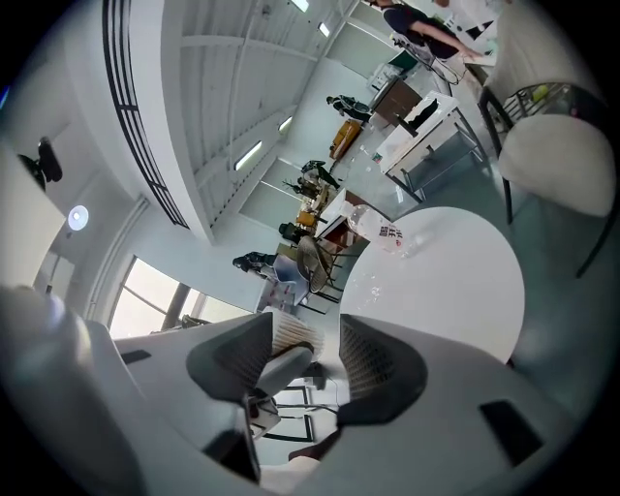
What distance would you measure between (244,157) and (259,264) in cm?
234.8

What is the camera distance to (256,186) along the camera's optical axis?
4.665 meters

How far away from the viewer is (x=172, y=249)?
309.8 centimetres

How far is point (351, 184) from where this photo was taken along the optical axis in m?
3.514

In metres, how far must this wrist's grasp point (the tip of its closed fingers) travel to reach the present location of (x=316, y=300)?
2.366

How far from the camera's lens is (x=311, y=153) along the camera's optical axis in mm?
5562

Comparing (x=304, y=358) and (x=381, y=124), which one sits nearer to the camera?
(x=304, y=358)

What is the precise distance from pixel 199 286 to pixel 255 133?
4198mm

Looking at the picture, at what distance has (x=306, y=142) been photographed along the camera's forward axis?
5.573 m

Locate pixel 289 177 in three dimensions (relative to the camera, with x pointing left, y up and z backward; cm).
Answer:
(68.2, 244.3, -516.4)

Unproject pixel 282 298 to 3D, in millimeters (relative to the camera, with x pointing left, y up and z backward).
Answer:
(581, -1294, -3234)

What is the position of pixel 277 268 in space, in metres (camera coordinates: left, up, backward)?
(0.414, -0.357, -1.981)

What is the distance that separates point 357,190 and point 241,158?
262.3 cm

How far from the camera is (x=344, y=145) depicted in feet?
16.881

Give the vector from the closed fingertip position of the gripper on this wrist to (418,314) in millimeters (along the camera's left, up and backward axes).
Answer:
(-244, -100, -145)

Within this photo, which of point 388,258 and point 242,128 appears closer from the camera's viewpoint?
point 388,258

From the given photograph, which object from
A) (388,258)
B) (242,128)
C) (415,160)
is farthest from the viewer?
(242,128)

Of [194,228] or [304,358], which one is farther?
[194,228]

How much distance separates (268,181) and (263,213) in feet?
4.275

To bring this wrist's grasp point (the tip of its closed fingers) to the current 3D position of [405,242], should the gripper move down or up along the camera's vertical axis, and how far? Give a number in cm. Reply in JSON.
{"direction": "up", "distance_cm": 5.4}

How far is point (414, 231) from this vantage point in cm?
35.1

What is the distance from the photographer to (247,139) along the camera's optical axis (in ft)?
9.942

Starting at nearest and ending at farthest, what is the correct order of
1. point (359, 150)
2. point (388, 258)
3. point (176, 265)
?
point (388, 258), point (176, 265), point (359, 150)

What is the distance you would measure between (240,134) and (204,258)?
3.194m

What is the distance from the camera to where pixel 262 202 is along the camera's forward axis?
457.7 cm

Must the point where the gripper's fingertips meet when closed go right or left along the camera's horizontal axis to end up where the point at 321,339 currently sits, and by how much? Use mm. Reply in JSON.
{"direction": "right", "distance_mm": 24}

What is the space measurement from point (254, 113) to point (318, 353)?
4265 millimetres
